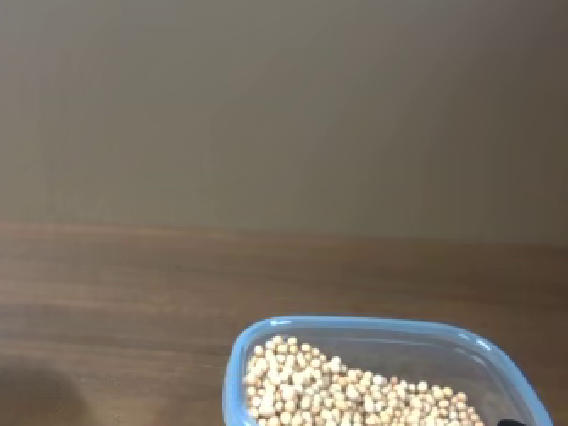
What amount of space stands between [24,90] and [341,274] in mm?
383

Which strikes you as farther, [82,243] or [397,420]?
[82,243]

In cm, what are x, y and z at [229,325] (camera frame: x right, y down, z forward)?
(-4.6, 9.4, 45.6)

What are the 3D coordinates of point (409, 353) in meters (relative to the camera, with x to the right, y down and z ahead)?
(0.076, 0.087, 0.344)

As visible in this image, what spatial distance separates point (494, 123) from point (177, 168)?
0.340 m

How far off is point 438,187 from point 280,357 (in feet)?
1.231

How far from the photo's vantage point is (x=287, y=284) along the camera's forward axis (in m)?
0.531

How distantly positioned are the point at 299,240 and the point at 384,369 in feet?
0.954

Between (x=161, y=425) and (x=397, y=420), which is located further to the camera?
(x=161, y=425)

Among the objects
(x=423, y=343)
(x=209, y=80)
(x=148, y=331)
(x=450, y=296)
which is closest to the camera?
(x=423, y=343)

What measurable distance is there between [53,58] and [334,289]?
0.368 meters

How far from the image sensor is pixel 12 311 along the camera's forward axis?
444mm

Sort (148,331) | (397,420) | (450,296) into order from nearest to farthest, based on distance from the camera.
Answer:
(397,420), (148,331), (450,296)

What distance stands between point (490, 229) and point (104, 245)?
1.429ft

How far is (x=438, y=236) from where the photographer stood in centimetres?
65.5

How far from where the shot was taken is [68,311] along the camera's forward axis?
0.452 metres

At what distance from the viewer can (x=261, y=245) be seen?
0.608m

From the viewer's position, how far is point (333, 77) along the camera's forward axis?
579mm

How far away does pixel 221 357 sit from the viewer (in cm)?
41.5

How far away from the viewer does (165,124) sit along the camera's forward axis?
0.586 metres

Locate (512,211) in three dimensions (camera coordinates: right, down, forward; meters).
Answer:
(0.254, -0.001, 0.648)

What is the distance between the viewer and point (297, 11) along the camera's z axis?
1.810ft

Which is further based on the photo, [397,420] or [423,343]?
[423,343]
